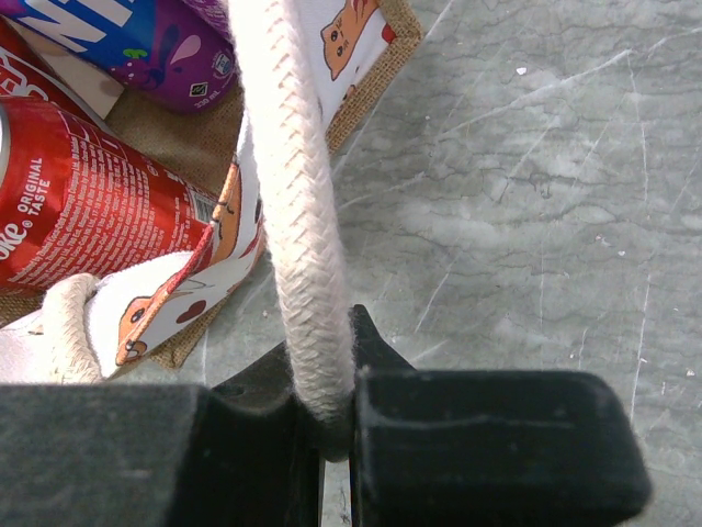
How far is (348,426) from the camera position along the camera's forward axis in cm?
7.0

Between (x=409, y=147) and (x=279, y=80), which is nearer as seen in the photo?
(x=279, y=80)

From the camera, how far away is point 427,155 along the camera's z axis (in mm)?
209

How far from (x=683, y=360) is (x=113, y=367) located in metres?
0.21

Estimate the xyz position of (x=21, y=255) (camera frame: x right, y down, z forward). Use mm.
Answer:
(-98, -2, 124)

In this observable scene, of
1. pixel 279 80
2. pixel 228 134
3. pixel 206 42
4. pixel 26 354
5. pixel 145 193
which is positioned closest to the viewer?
pixel 279 80

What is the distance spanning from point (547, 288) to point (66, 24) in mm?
217

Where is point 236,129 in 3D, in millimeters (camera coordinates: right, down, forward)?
(-66, -71, 232)

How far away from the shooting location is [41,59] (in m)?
0.17

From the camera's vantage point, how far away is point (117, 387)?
33 mm

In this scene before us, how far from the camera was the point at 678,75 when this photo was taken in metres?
0.19

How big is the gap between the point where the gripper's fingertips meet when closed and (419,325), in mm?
65

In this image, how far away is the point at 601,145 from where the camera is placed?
0.629ft

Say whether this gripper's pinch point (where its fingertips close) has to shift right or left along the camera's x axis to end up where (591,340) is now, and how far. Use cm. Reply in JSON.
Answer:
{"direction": "right", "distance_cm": 10.5}

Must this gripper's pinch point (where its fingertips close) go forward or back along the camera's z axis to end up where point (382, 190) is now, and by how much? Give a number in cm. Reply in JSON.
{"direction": "forward", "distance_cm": 6.3}

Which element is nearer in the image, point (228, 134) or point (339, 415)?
point (339, 415)

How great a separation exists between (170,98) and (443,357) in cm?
18.5

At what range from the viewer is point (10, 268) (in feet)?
0.41

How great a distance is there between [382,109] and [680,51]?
133 millimetres

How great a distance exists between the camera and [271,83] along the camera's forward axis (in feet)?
0.18

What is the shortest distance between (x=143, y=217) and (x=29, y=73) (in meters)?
0.07

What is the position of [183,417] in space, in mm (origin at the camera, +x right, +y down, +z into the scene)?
(-15, 14, 37)

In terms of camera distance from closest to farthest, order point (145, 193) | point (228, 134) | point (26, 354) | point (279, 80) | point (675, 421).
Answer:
point (279, 80) → point (26, 354) → point (145, 193) → point (675, 421) → point (228, 134)

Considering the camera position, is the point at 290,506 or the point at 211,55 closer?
the point at 290,506

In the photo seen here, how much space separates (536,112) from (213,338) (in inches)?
7.74

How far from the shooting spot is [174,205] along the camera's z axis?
16.8cm

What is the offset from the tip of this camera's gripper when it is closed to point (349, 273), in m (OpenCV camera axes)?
(-0.002, -0.010, 0.064)
